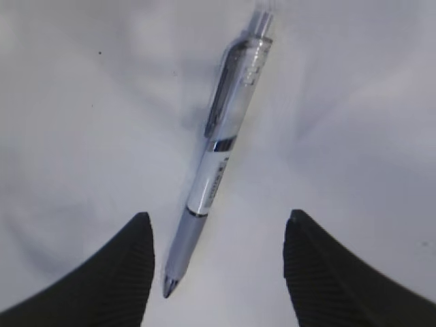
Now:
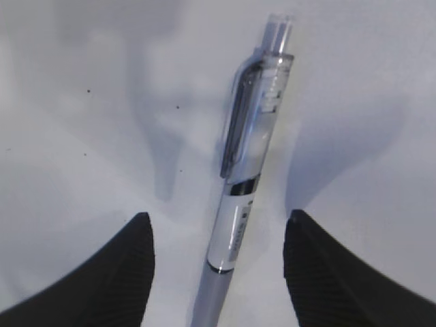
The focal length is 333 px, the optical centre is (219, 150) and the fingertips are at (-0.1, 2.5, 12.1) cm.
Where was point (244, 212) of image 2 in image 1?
[221, 167]
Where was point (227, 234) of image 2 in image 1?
[205, 184]
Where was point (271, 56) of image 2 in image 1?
[254, 38]
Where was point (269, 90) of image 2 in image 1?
[250, 66]
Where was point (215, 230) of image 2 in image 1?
[195, 181]
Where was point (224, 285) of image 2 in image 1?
[199, 227]
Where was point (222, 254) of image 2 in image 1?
[199, 201]
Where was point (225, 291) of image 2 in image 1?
[199, 231]
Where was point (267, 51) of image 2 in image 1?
[251, 34]
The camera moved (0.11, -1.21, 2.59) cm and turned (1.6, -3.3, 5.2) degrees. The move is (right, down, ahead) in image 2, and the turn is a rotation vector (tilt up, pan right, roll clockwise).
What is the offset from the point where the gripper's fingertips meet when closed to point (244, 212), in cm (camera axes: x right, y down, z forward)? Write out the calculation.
Same point in image 1: (221, 167)
Lens distortion: small
Corrected for the turn = (221, 167) rotated by (-1.6, 3.3, -5.2) degrees = (242, 175)
Shift in y = 175 − 212 = -37 px
Pixels from centre = 175 − 150 = 25 px
Depth = (focal length × move down − pixels from centre × move ahead) ÷ shift = (333 × (-1.21) − 25 × 2.59) ÷ (-37) = (-402.93 − 64.75) ÷ (-37) = -467.68 ÷ (-37) = 12.6 cm
Right of the camera = (x − centre x) × depth ÷ focal length = (244 − 219) × 12.6 ÷ 333 = 0.9 cm
Down from the camera = (y − centre y) × depth ÷ focal length = (212 − 150) × 12.6 ÷ 333 = 2.3 cm
Offset = (right, down, depth) − fingertips = (0.9, 2.3, 12.6) − (-0.1, 2.5, 12.1) = (1.0, -0.2, 0.5) cm
Would the fingertips close on that exact spot? yes
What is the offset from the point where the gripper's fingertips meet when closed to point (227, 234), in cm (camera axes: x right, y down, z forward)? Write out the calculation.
Same point in image 1: (205, 184)
Lens distortion: small
Corrected for the turn = (205, 184) rotated by (-1.6, 3.3, -5.2) degrees = (228, 194)
Shift in y = 194 − 234 = -40 px
Pixels from centre = 194 − 150 = 44 px
Depth = (focal length × move down − pixels from centre × move ahead) ÷ shift = (333 × (-1.21) − 44 × 2.59) ÷ (-40) = (-402.93 − 113.96) ÷ (-40) = -516.89 ÷ (-40) = 12.9 cm
Right of the camera = (x − centre x) × depth ÷ focal length = (227 − 219) × 12.9 ÷ 333 = 0.3 cm
Down from the camera = (y − centre y) × depth ÷ focal length = (234 − 150) × 12.9 ÷ 333 = 3.3 cm
Offset = (right, down, depth) − fingertips = (0.3, 3.3, 12.9) − (-0.1, 2.5, 12.1) = (0.4, 0.8, 0.8) cm
Would the fingertips close on that exact spot? yes
